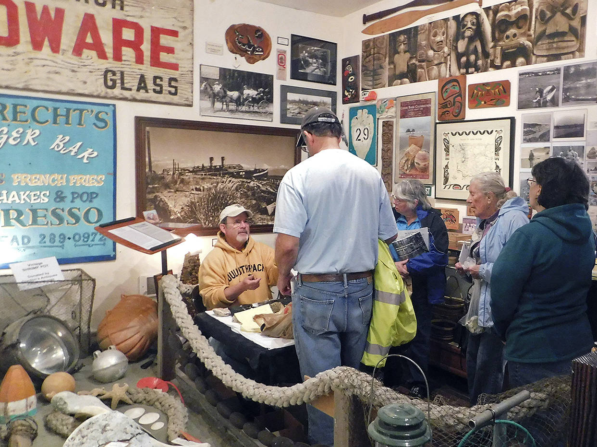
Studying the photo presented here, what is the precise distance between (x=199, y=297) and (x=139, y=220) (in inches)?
29.6

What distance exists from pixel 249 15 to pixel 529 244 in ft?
12.4

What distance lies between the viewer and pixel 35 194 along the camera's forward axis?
3830 millimetres

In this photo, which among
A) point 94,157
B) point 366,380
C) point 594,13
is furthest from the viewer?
point 94,157

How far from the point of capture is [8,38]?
365 centimetres

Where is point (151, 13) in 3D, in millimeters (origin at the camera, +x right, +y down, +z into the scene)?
(-1314, -1877, 4239)

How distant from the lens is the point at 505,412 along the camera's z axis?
5.24 ft

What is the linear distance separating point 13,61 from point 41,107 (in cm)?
38

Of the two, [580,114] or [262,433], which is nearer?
[262,433]

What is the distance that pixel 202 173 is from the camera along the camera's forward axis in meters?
4.62

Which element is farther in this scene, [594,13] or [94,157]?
[94,157]

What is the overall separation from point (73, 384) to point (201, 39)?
3.19m

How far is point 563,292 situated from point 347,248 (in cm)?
100

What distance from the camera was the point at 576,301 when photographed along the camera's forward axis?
219 centimetres

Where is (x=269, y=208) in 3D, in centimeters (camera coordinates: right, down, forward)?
(-31, -16, 508)

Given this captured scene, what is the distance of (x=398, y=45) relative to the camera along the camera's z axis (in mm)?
4711

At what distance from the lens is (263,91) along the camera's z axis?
4.92 meters

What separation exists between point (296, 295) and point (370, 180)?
2.36 ft

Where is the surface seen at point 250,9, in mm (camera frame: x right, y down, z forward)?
(-478, -2152, 4779)

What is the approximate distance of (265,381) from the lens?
2643 millimetres

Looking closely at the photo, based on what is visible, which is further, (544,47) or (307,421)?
(544,47)

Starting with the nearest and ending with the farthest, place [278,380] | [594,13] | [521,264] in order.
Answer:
[521,264]
[278,380]
[594,13]

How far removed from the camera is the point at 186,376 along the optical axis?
340cm
